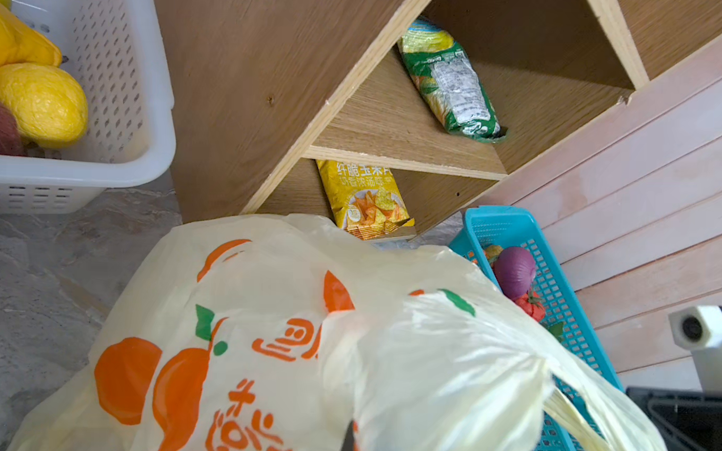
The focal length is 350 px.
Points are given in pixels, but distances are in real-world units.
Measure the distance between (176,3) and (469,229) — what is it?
0.37m

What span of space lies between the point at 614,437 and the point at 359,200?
13.18 inches

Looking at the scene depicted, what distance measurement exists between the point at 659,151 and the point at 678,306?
23.0 centimetres

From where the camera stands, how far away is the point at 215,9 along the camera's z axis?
0.857 ft

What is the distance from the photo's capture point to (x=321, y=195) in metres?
0.42

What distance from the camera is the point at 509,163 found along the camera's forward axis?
0.43 meters

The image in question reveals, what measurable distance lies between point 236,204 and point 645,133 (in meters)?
0.64

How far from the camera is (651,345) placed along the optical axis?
563 mm

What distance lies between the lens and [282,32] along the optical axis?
0.20m

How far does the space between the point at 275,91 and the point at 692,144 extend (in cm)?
63.3

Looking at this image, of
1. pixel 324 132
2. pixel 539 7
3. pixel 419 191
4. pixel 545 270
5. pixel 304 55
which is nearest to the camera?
pixel 304 55

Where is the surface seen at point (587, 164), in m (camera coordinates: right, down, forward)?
(0.399, -0.100, 0.619)

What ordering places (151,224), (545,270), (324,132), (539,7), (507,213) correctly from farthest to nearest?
(545,270) > (507,213) > (539,7) > (151,224) > (324,132)

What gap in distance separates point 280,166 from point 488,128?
239 mm

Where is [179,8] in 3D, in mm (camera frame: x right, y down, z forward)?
(-154, -172, 307)

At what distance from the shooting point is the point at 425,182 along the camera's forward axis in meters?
0.51

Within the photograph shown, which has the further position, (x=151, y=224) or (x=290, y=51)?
(x=151, y=224)

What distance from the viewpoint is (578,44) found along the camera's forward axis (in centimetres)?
37.0

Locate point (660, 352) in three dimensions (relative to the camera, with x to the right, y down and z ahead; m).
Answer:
(0.482, 0.191, 0.555)

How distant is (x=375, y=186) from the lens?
1.517 feet

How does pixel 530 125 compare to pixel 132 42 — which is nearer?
pixel 132 42

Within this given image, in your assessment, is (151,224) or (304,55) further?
(151,224)

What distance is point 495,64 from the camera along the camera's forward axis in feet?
1.42
